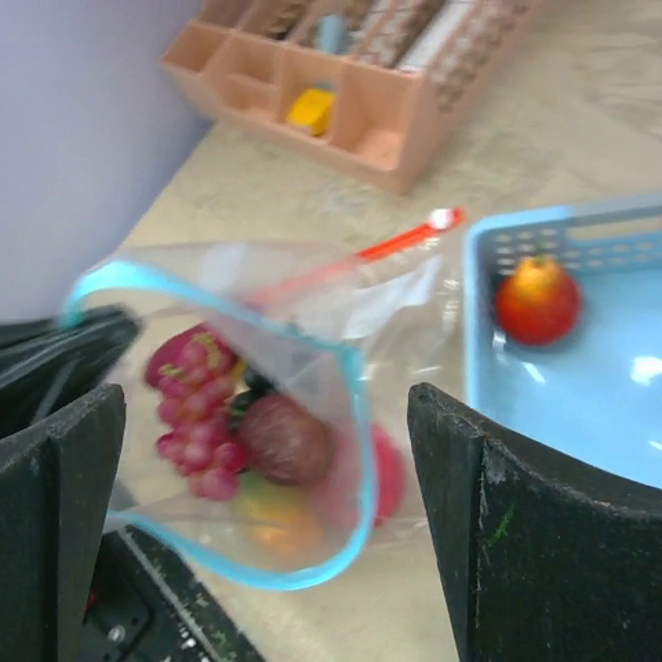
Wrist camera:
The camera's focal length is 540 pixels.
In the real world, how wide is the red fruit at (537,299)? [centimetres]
approx. 6.0 cm
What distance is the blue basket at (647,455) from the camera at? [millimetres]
approx. 354 mm
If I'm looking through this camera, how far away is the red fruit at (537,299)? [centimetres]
approx. 36.4 cm
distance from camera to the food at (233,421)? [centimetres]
approx. 35.7 cm
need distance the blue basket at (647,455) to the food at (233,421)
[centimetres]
approx. 27.5 cm
